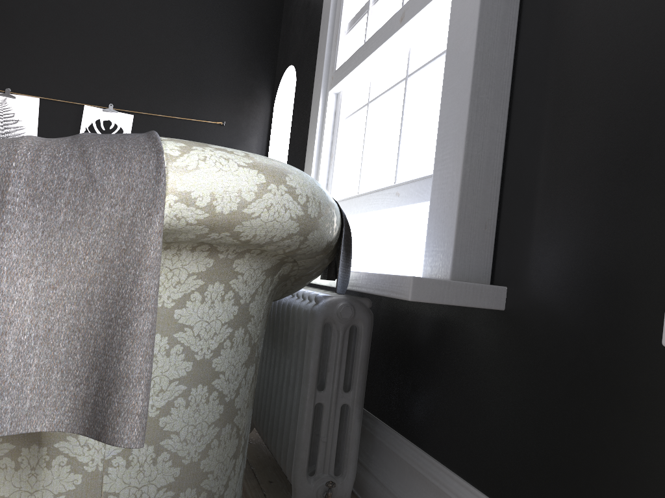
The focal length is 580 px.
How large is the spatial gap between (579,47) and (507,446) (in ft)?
3.44

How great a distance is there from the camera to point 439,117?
71.8 inches

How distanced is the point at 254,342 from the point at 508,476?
758 millimetres

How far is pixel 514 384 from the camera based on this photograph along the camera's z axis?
1.54 m

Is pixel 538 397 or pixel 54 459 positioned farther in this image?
pixel 538 397

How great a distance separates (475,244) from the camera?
1672 mm

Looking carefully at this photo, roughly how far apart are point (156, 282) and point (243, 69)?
4739 millimetres

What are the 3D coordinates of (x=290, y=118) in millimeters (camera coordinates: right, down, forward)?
(-392, -1333, 5390)

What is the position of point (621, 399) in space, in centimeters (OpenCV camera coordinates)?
(60, 29, 120)

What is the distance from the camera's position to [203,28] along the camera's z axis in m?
5.23

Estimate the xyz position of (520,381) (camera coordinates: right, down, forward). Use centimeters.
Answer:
(50, 32, 152)

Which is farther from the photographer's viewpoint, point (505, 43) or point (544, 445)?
point (505, 43)

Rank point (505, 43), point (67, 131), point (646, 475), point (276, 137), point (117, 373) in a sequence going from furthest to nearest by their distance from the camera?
point (276, 137) > point (67, 131) > point (505, 43) > point (646, 475) > point (117, 373)

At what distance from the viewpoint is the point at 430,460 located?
74.7 inches

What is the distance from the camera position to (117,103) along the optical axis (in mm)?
5011

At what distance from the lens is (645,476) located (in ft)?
3.69

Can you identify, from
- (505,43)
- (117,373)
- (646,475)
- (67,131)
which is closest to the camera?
(117,373)

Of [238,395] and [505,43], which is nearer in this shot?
[238,395]

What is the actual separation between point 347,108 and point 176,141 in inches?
84.2

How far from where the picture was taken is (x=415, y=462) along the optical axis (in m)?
1.97

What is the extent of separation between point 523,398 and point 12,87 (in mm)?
4870

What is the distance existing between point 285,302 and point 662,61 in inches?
65.4

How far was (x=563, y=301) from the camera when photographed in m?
1.40
